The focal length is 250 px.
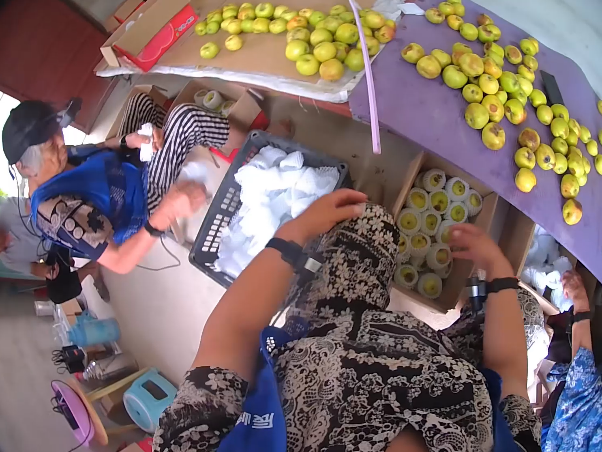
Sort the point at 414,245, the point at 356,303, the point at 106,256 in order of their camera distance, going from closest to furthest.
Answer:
the point at 356,303, the point at 106,256, the point at 414,245

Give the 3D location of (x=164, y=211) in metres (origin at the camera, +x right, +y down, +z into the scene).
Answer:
(-0.354, -0.038, 0.576)

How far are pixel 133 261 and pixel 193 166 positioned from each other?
326 millimetres

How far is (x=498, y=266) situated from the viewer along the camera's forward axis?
36.8 cm

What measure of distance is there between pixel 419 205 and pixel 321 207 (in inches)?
16.80

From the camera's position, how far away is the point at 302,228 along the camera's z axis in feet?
1.391

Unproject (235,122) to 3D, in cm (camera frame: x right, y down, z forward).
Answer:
(-26.2, -41.2, 90.5)

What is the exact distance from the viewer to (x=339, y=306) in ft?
1.394

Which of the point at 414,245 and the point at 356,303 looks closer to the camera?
the point at 356,303

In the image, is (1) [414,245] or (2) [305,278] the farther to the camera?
(1) [414,245]

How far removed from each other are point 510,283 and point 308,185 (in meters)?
0.587

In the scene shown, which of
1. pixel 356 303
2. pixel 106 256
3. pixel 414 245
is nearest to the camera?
pixel 356 303

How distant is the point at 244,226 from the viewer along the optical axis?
853 mm

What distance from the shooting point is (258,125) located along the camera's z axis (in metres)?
0.991

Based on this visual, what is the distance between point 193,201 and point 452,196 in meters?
0.770

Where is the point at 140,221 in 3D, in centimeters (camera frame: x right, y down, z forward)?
(-54.7, -1.9, 71.8)

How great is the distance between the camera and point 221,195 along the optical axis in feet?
2.486

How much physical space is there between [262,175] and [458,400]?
29.85 inches

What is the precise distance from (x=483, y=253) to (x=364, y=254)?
0.850ft

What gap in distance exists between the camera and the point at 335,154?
96.2 cm

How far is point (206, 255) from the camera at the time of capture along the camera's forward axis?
0.802 m

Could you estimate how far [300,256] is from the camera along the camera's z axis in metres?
0.438
